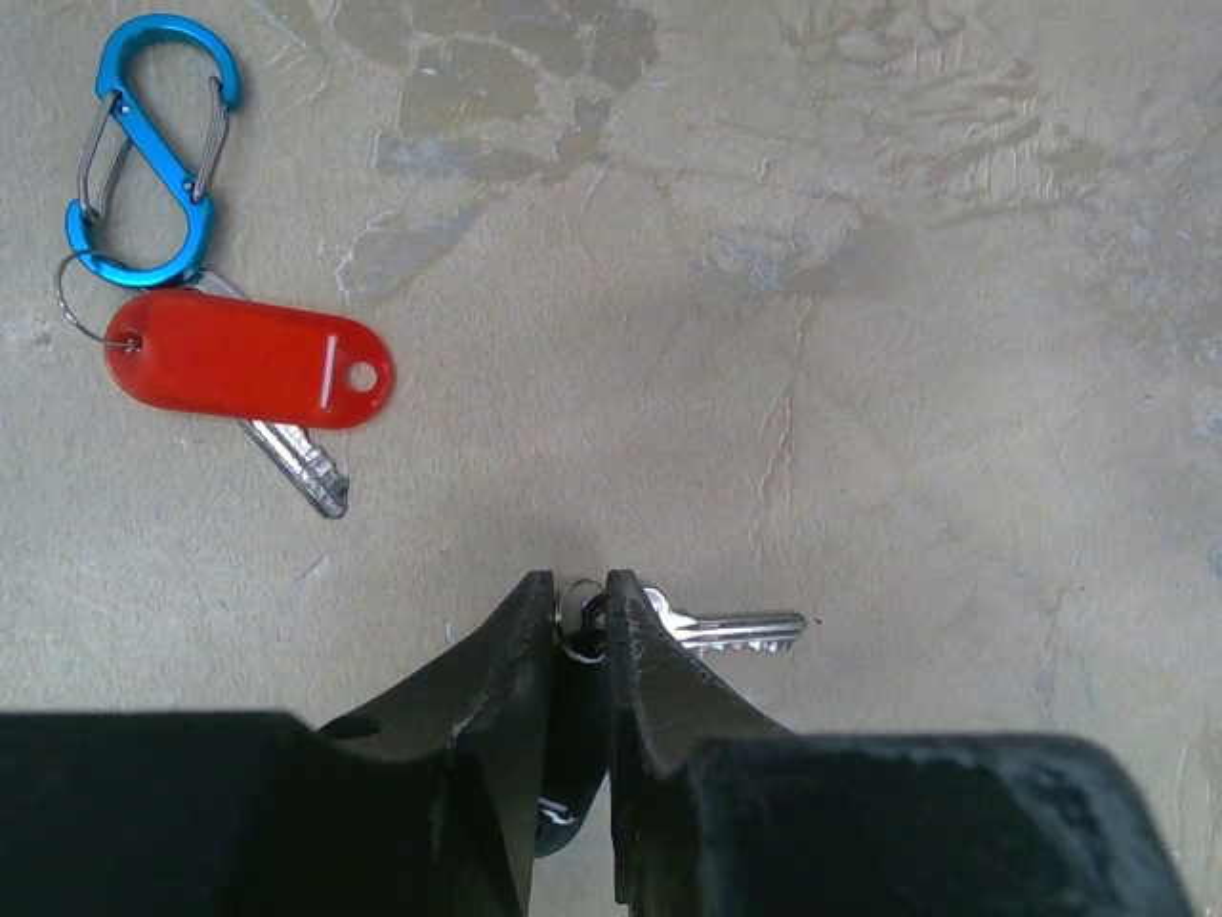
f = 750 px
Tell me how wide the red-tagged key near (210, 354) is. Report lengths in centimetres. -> I'd say 2.1 cm.
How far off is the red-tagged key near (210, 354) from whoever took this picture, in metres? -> Depth: 0.134 m.
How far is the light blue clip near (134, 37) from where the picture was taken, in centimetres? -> Roughly 13.3 cm from the viewpoint.
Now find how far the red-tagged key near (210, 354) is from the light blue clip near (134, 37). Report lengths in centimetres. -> Approximately 5.9 cm.
